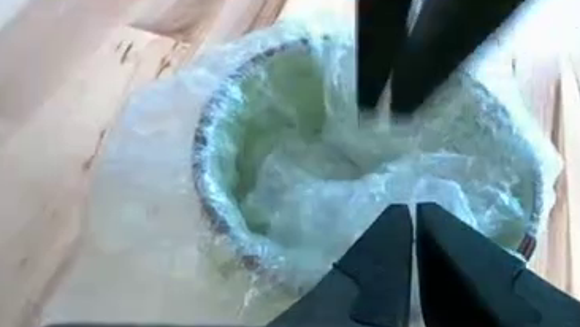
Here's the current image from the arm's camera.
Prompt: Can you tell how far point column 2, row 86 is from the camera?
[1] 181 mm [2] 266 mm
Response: [2] 266 mm

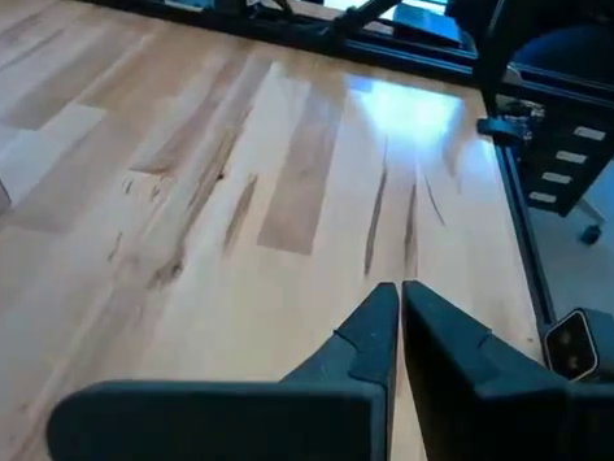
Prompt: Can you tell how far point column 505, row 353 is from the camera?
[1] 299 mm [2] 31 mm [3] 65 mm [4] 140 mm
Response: [3] 65 mm

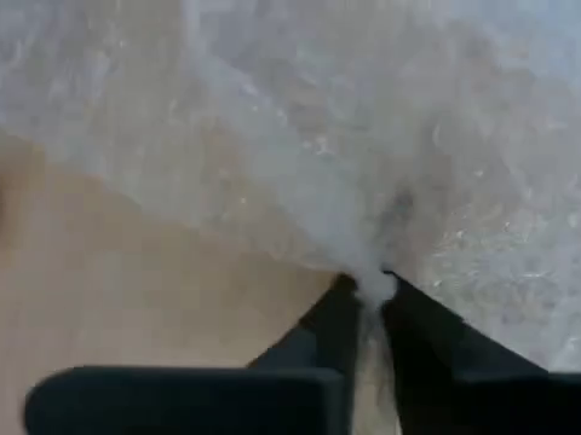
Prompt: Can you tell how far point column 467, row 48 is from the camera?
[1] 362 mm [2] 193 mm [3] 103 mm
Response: [3] 103 mm

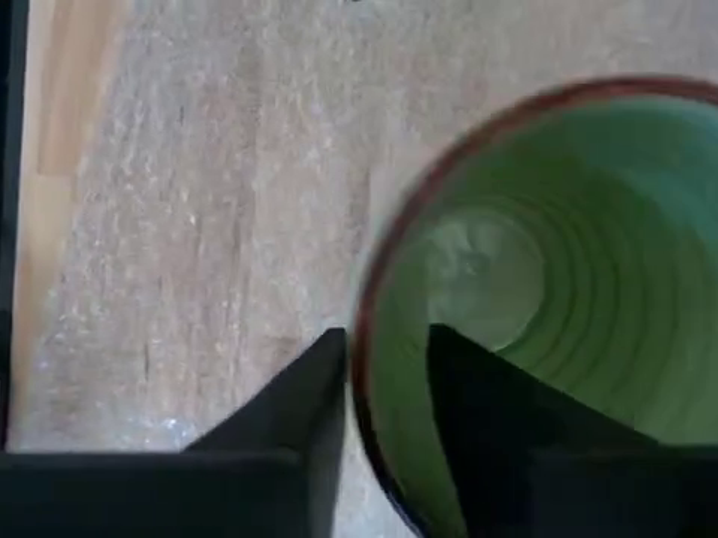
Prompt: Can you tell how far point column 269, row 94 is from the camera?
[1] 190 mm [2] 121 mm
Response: [1] 190 mm

